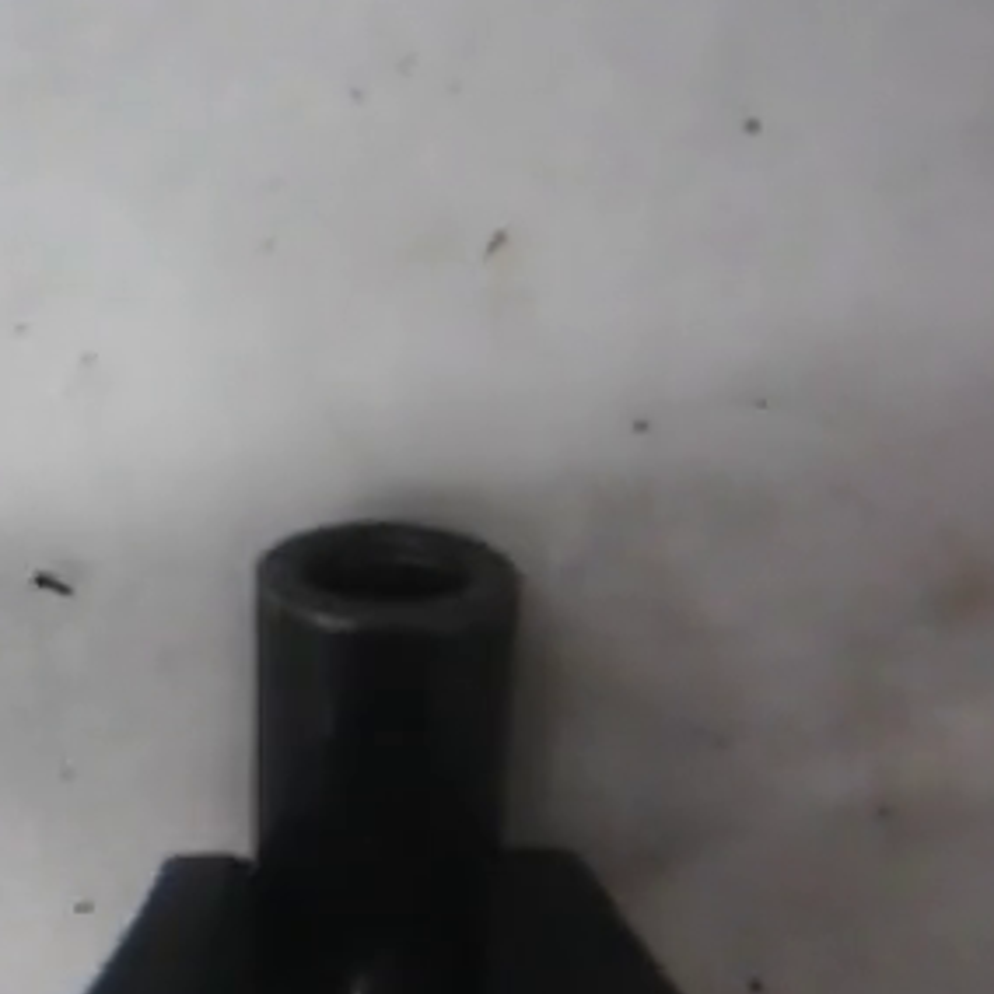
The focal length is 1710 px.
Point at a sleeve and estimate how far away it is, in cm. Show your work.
Pixel: (383, 666)
Edges: (257, 791), (505, 791)
Size in pixels = 505 - 257 = 248 px
True size ~ 1.7 cm
Distance from the camera = focal length * true size / size in pixels = 1710 * 1.7 / 248 = 11.7 cm
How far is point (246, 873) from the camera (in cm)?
11.2
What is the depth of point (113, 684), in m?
0.133
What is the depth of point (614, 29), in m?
0.114
